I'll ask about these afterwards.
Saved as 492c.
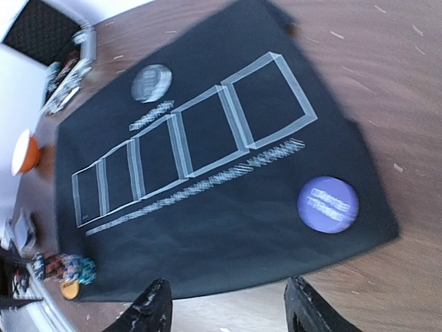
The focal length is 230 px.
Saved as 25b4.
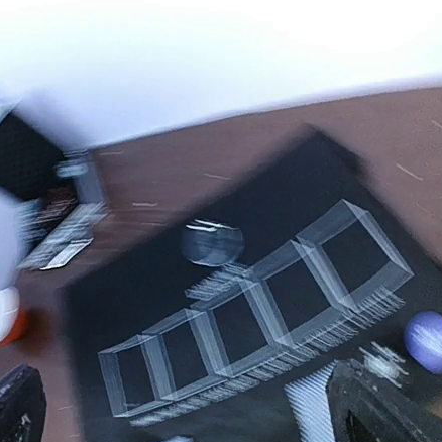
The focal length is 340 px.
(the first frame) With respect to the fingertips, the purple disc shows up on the right side of the frame.
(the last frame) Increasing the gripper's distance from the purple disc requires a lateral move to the left.
